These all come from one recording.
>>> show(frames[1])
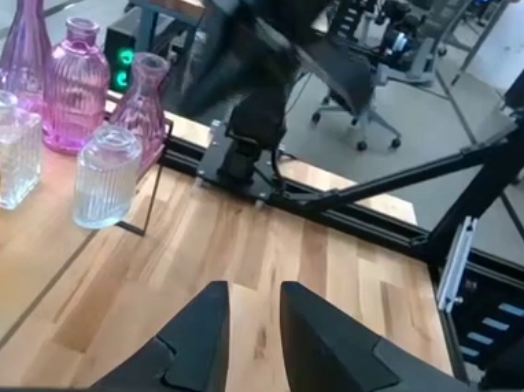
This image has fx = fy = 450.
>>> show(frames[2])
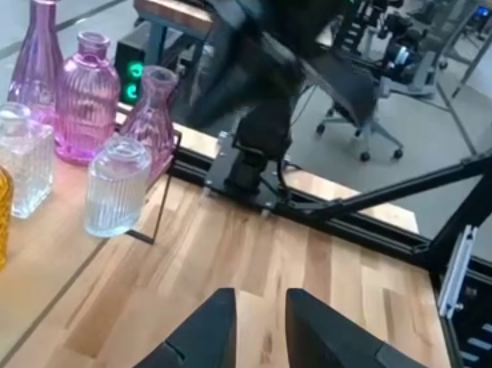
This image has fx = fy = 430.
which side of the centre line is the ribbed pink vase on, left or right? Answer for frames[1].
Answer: left
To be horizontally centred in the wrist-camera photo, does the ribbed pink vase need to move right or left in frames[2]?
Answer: right
